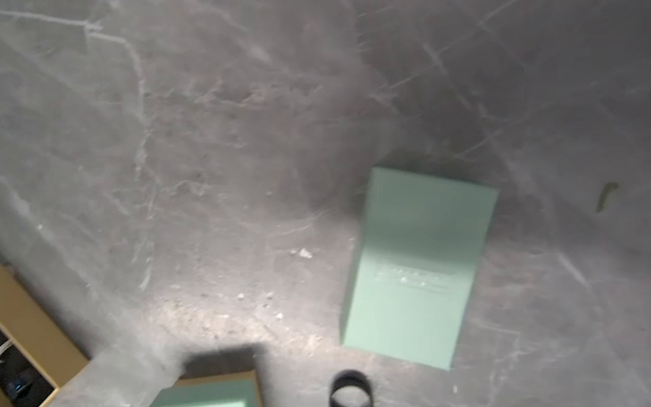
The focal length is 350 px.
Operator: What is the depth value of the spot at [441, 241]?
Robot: ~16.5 cm
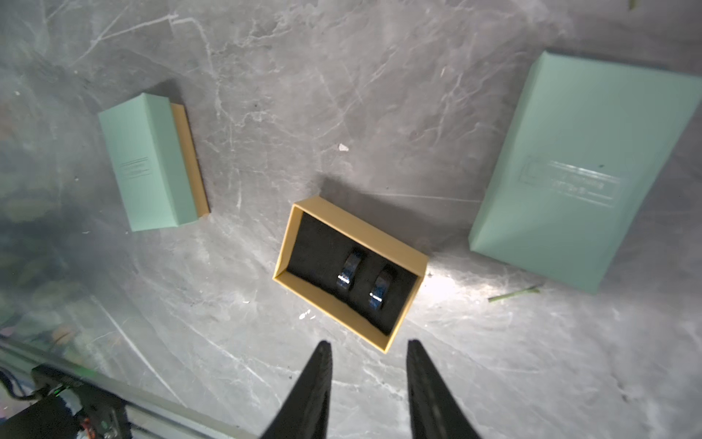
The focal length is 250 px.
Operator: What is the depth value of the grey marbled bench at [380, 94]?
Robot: ~13.0 cm
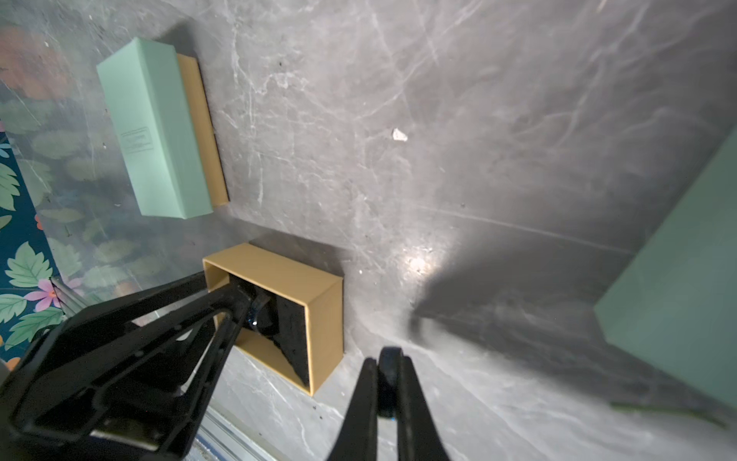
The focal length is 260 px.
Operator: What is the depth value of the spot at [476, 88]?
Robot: ~8.1 cm
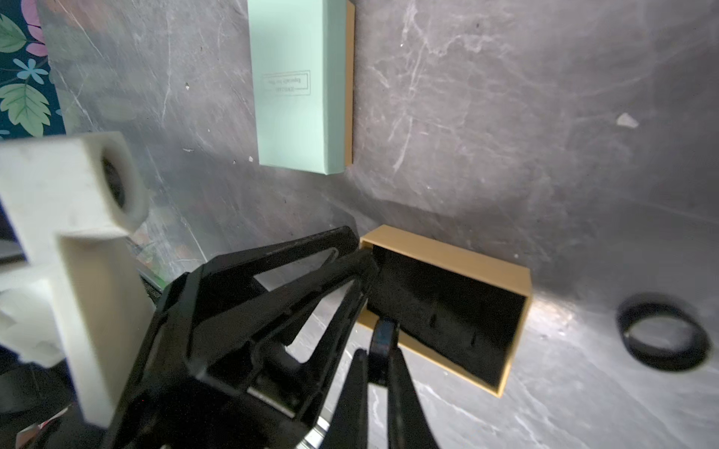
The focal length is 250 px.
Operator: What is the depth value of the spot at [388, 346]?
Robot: ~9.7 cm
